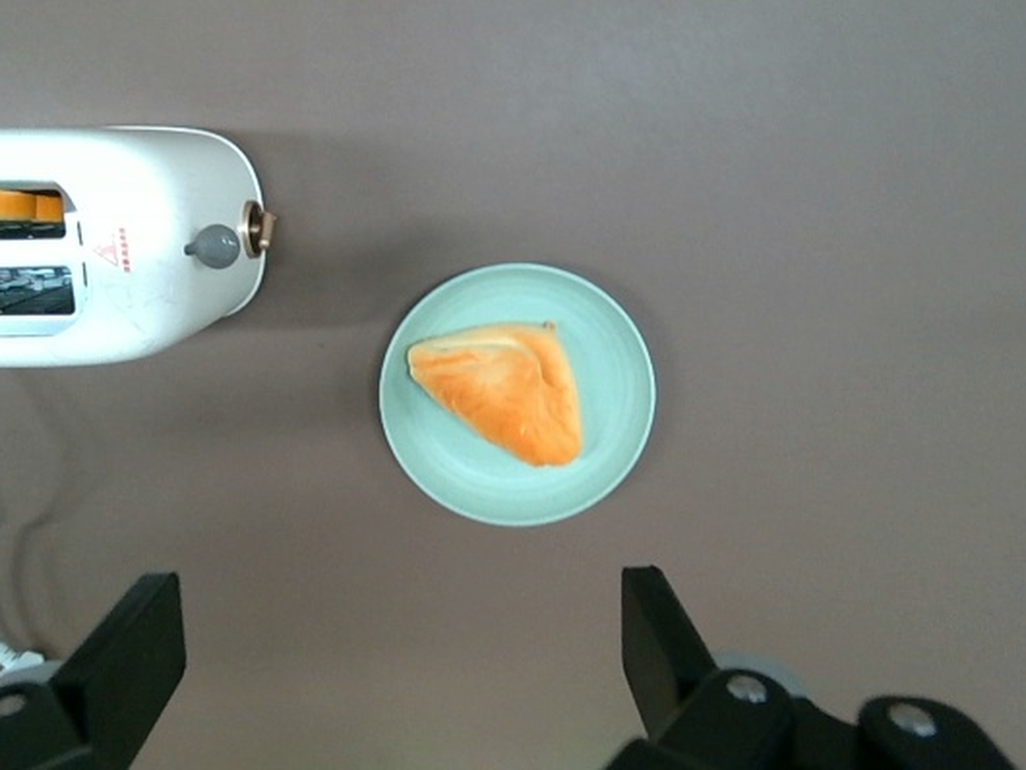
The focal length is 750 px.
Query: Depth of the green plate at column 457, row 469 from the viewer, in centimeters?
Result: 57.0 cm.
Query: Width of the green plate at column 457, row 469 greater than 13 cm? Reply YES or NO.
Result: YES.
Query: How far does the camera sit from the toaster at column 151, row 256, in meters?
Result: 0.391 m.
